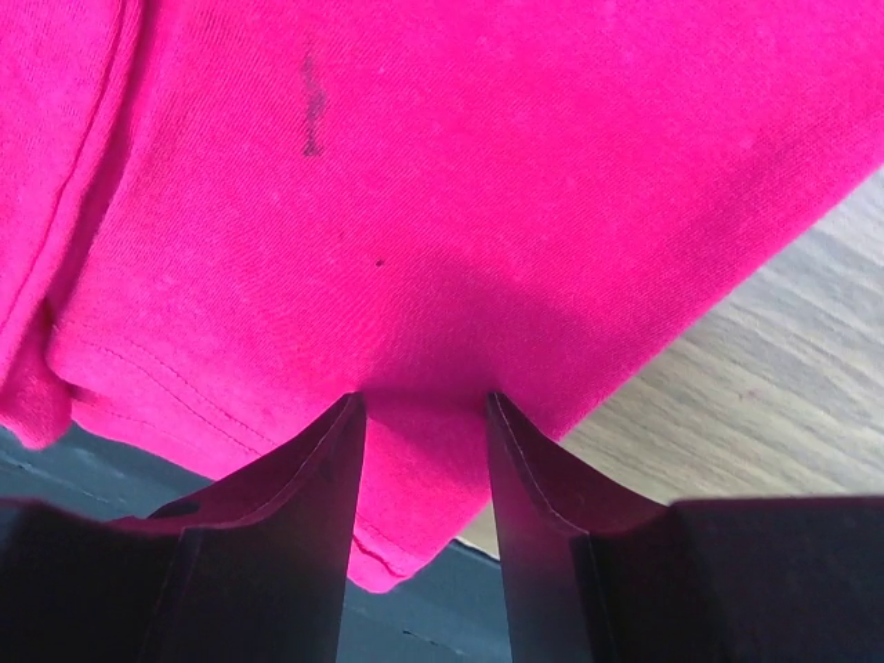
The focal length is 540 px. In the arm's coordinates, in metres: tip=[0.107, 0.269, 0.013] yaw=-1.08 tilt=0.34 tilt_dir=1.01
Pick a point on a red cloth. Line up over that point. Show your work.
Red cloth: pixel (278, 206)
Going straight down, the gripper lands at: (423, 406)
Gap right in the picture ≈ -0.031 m
Gap up in the picture ≈ 0.055 m
Picture right, in the arm's axes = (cos(yaw), sin(yaw)) = (cos(-1.08), sin(-1.08)) = (0.471, -0.882)
Picture up, in the arm's axes = (-sin(yaw), cos(yaw)) = (0.882, 0.471)
Move = gap right · picture right + gap up · picture up = -0.031 · (0.471, -0.882) + 0.055 · (0.882, 0.471) = (0.034, 0.053) m
Goal = tip + move = (0.107, 0.269) + (0.034, 0.053) = (0.141, 0.322) m
Distance to move = √(0.034² + 0.053²) = 0.063 m
Lined up already (within 0.02 m)? 0.063 ≥ 0.02, so no
